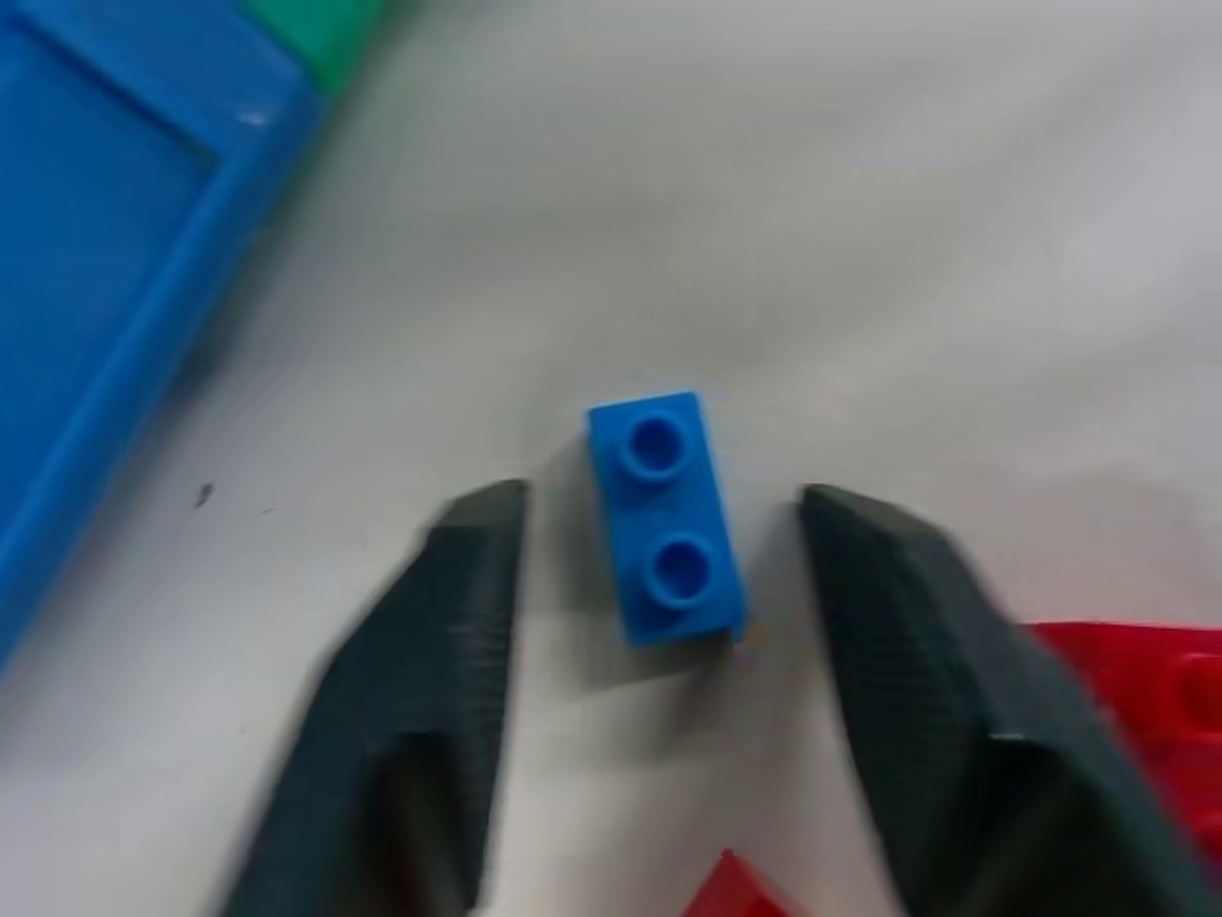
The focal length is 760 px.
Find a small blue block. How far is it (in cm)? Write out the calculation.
Pixel: (663, 518)
Edges: (642, 399), (688, 639)
Size in the image = √((688 − 642)² + (639 − 399)²) = 244 px
Physical size ≈ 3.2 cm
Depth = focal length × physical size / size in the image = 760 × 3.2 / 244 = 10.0 cm
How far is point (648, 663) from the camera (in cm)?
10.2
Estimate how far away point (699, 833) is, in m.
0.096
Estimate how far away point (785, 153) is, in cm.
11.7
